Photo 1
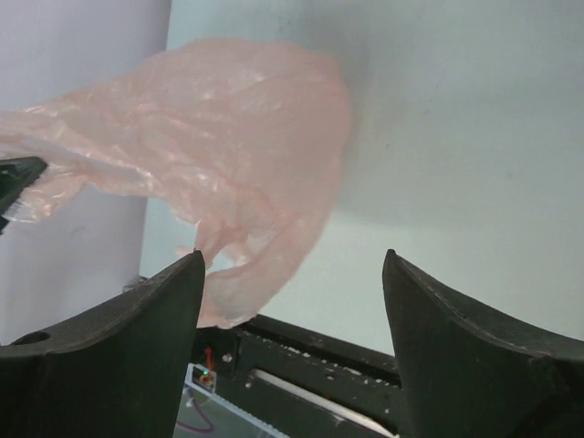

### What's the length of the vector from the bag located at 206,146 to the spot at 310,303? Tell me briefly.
Close to 26.2cm.

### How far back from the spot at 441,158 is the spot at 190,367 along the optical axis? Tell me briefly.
Around 26.3cm, I think.

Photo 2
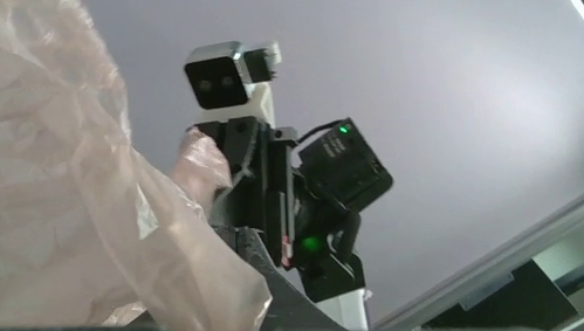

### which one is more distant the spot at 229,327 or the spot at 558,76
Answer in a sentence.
It's the spot at 558,76.

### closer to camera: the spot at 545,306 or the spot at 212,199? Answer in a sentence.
The spot at 212,199 is closest.

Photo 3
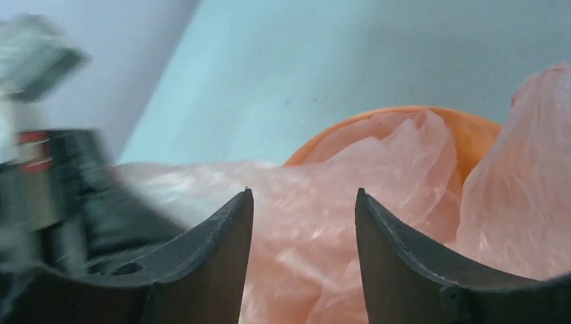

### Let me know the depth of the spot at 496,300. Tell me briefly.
Depth: 4.1cm.

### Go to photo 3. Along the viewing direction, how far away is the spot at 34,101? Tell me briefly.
Looks like 19.1cm.

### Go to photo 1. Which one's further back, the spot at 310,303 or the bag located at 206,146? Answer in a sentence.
The spot at 310,303 is the farther one.

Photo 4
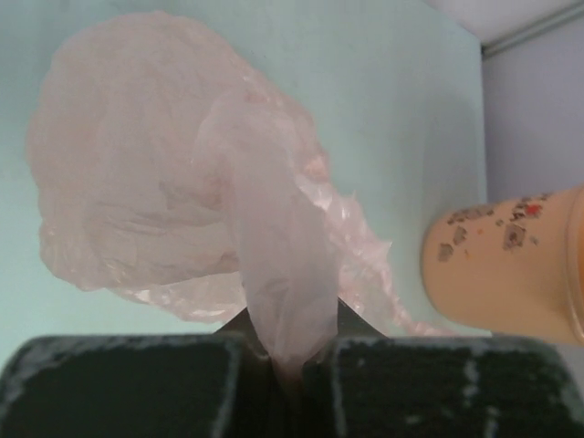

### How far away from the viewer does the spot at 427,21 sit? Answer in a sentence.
The camera is 76.4cm from the spot at 427,21.

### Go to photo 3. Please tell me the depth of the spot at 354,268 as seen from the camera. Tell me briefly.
Looks like 23.0cm.

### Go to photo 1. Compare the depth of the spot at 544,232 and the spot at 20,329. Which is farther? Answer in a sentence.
I'd go with the spot at 20,329.

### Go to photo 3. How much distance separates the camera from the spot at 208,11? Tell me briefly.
About 76.2cm.

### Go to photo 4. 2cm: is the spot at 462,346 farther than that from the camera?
Yes

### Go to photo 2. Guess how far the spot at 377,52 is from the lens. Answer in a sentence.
The spot at 377,52 sits about 77.9cm away.

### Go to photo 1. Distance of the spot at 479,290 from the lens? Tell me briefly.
Estimated at 39.4cm.

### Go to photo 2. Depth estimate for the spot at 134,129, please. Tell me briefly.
Somewhere near 80.9cm.

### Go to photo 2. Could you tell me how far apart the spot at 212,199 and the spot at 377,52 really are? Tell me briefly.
Roughly 54.6cm in a straight line.

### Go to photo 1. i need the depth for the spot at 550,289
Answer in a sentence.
That's 35.3cm.

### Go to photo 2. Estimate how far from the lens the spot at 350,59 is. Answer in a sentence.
The spot at 350,59 sits about 78.2cm away.

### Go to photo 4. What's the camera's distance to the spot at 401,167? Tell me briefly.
Roughly 67.3cm.

